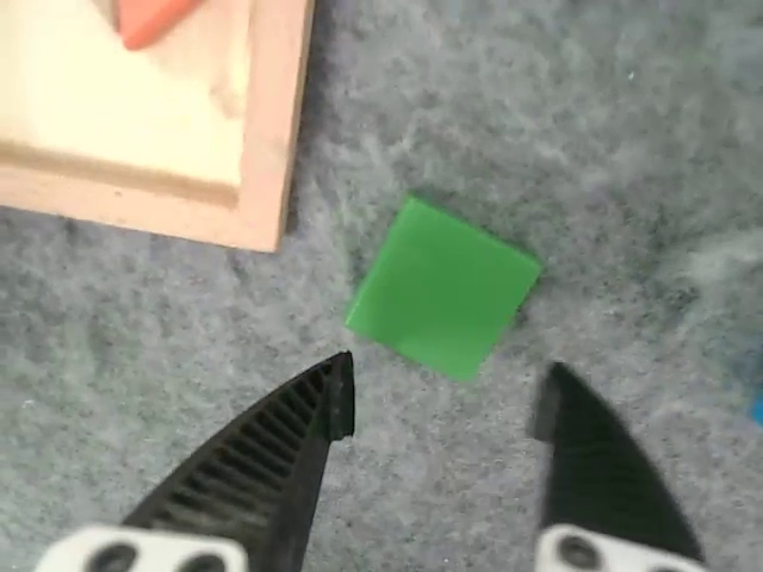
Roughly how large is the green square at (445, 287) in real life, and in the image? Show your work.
Actual span ≈ 3.6 cm
Edges: (409, 358), (476, 229)
Span in pixels = sqrt((476 - 409)^2 + (358 - 229)^2) = 145 px
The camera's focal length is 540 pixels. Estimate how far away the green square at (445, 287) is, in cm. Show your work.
Depth = focal length * actual span / span in pixels = 540 * 3.6 / 145 = 13.4 cm
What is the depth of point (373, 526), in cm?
16.8
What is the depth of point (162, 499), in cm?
8.1
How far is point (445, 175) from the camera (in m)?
0.125
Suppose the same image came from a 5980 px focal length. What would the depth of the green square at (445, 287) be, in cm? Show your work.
Depth = focal length * actual span / span in pixels = 5980 * 3.6 / 145 = 148.5 cm
